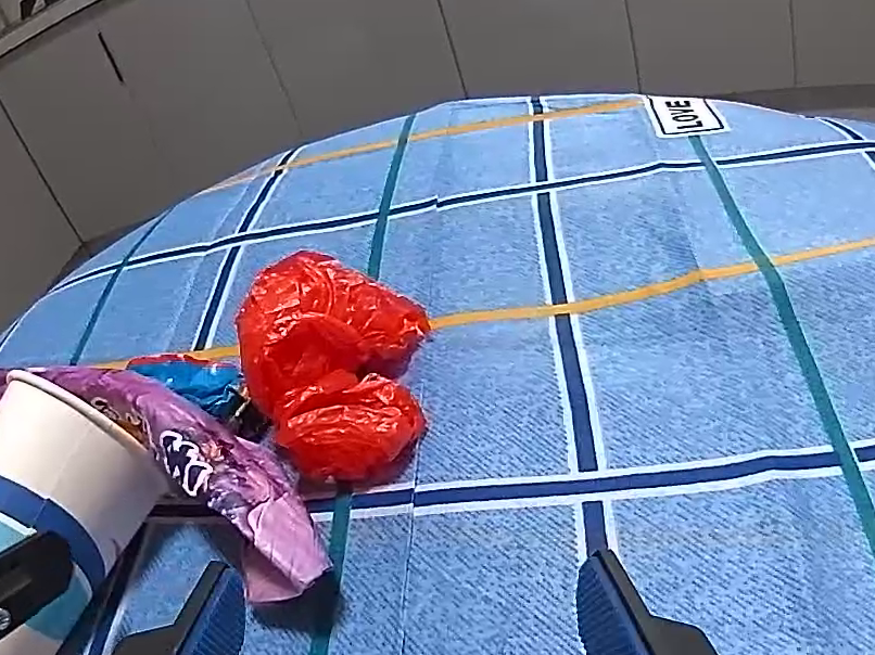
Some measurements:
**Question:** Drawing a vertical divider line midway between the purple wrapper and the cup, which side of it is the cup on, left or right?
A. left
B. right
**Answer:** A. left

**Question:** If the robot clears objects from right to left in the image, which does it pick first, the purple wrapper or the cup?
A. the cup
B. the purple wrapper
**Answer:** B. the purple wrapper

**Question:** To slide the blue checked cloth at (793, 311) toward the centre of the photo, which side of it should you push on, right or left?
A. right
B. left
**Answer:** A. right

